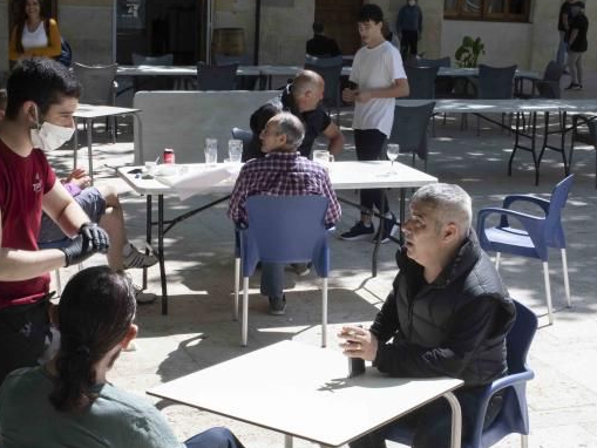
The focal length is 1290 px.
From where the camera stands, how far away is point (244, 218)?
6625 mm

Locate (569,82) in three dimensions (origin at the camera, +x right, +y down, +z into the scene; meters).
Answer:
(4.53, -2.37, 21.48)

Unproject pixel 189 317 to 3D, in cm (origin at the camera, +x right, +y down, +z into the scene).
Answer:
(-59, 51, 706)

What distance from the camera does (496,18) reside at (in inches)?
916

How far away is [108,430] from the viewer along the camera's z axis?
9.77ft

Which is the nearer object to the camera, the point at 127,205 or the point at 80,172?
the point at 80,172

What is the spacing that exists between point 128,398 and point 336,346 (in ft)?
12.0

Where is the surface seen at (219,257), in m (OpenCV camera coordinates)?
(-0.51, 0.22, 8.40)

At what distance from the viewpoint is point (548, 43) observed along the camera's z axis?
76.5 feet

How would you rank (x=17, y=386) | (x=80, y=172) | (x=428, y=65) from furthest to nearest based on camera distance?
(x=428, y=65)
(x=80, y=172)
(x=17, y=386)

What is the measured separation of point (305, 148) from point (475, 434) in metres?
4.33

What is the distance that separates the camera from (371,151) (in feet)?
29.3

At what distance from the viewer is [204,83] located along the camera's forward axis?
44.5 ft

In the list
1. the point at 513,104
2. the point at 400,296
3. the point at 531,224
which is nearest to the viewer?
the point at 400,296

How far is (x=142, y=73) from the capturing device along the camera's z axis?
1382cm

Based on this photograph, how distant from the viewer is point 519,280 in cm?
795

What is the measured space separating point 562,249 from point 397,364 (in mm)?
3476

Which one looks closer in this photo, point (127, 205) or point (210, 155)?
point (210, 155)

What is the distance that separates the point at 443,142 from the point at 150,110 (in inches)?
205

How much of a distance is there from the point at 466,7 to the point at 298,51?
141 inches

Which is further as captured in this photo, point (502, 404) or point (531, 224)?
point (531, 224)

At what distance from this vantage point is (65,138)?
14.7ft

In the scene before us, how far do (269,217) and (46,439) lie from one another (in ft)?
11.3
